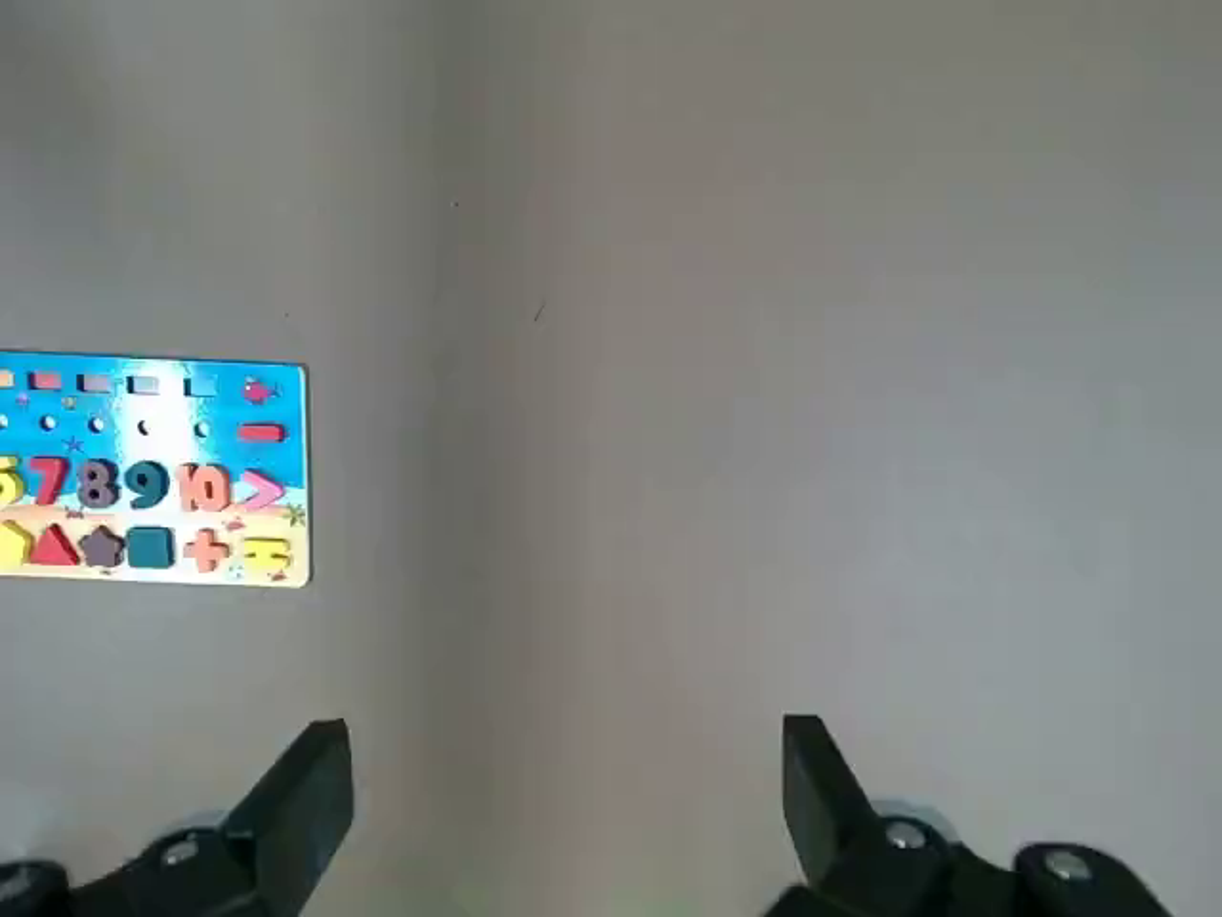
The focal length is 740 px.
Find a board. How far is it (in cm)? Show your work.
Pixel: (149, 469)
Edges: (151, 582), (159, 360)
Apparent size = sqrt((159 - 151)**2 + (582 - 360)**2) = 222 px
Real size ~ 17.9 cm
Depth = focal length * real size / apparent size = 740 * 17.9 / 222 = 59.7 cm
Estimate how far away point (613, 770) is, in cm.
61.7
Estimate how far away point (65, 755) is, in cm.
62.0
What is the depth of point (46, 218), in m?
0.555
